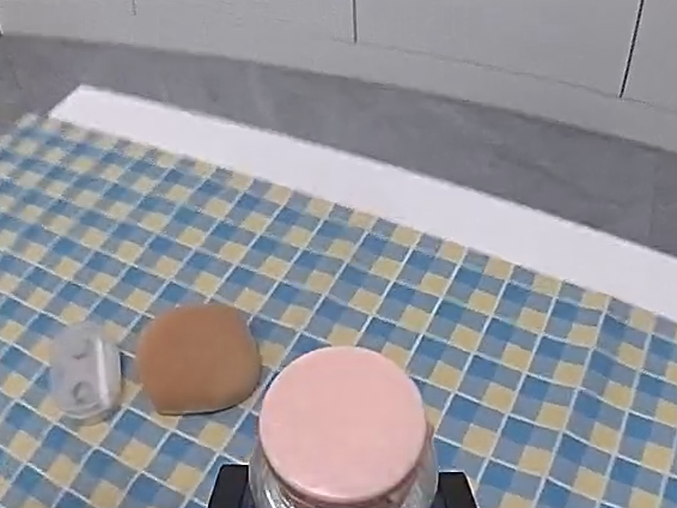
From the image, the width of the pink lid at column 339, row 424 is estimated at 2.1 cm.
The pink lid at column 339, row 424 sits 9.1 cm from the camera.
